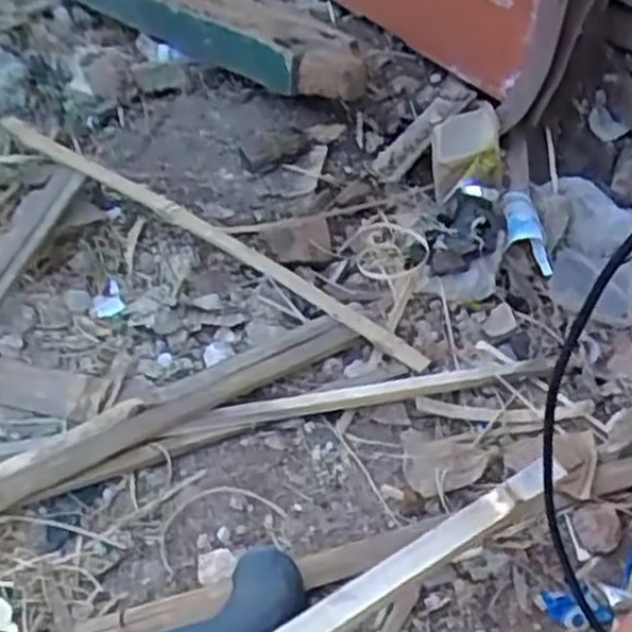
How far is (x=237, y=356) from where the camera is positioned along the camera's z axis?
2.359ft

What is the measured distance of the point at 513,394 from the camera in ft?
2.344

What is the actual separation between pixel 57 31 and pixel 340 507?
78.4cm

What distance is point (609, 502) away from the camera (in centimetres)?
61.4

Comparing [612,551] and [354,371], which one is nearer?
[612,551]

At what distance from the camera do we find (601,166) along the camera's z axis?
1.056 meters

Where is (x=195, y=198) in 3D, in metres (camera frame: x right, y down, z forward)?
(-0.125, -0.123, 0.888)

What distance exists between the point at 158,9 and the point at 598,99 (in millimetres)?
593

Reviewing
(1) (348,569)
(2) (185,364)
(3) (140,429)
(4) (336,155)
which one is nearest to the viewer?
(1) (348,569)

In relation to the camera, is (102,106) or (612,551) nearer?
(612,551)

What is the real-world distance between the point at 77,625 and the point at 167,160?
514mm

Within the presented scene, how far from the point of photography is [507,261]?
2.762 feet

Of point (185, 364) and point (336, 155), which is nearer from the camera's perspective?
point (185, 364)

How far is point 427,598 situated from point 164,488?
0.699 feet

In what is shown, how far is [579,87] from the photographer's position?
1155 millimetres

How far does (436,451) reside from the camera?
669 millimetres

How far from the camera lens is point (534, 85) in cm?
97.0

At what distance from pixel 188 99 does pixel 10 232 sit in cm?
31.8

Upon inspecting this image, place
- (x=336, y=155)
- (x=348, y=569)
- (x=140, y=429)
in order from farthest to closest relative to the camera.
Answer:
(x=336, y=155) > (x=140, y=429) > (x=348, y=569)

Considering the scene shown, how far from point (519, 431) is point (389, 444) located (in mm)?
107

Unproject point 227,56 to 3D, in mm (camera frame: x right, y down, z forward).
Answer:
(-106, -312, 1022)

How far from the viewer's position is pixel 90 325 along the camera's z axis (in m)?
0.756

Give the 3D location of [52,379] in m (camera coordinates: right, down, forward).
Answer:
(-0.220, 0.053, 0.710)
